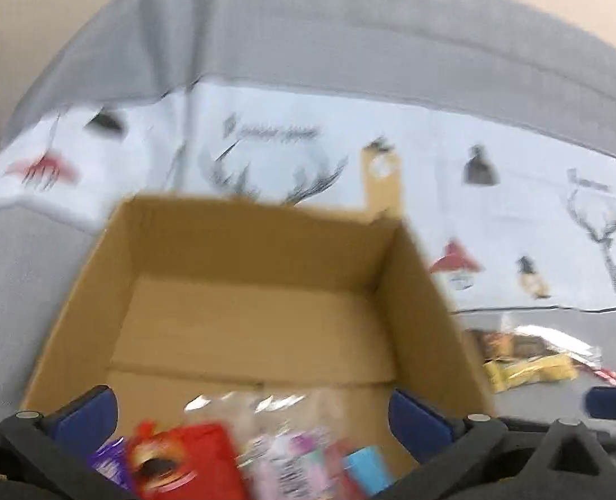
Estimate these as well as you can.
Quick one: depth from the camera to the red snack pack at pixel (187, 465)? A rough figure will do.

About 24 centimeters.

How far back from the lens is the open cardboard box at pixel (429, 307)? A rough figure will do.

About 35 centimeters.

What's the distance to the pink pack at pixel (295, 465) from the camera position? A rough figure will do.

About 26 centimeters.

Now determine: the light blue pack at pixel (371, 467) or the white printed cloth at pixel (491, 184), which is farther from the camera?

The white printed cloth.

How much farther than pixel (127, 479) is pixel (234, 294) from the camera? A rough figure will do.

About 21 centimeters.

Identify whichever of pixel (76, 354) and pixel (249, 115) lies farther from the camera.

Pixel (249, 115).

